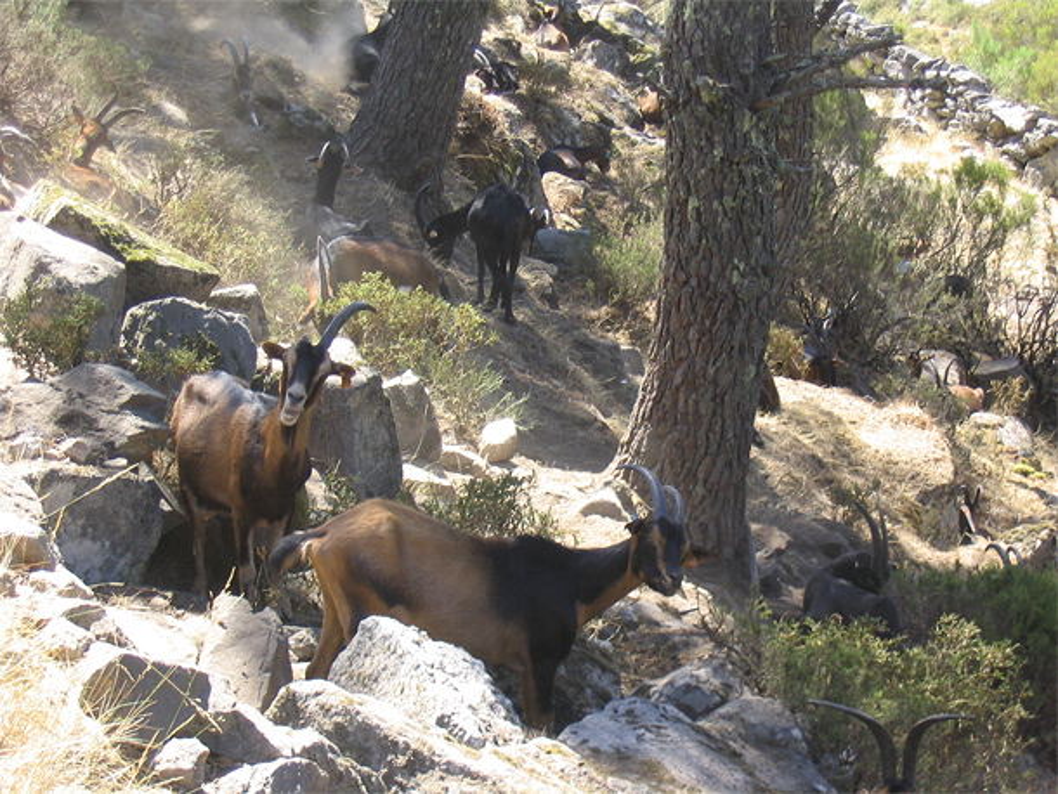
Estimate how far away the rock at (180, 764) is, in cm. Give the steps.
Edge pixels: (150, 764), (206, 764)
Actual size ≈ 16.0 cm
Apparent size = 206 - 150 = 56 px
Focal length ≈ 1050 px
Depth = focal length * actual size / apparent size = 1050 * 16.0 / 56 = 300.0 cm
